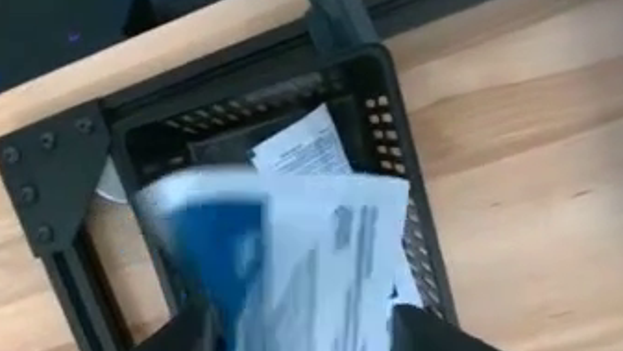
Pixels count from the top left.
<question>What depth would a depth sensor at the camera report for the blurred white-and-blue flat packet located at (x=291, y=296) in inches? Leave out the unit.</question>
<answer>4.0</answer>
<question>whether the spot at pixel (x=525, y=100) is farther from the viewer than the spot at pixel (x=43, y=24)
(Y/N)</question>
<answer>N.</answer>
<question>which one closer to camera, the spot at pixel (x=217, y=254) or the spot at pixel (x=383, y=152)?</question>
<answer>spot at pixel (x=217, y=254)</answer>
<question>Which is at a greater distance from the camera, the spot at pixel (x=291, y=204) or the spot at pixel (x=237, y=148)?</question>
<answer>spot at pixel (x=237, y=148)</answer>
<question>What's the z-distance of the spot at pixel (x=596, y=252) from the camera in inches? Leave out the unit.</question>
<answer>11.1</answer>
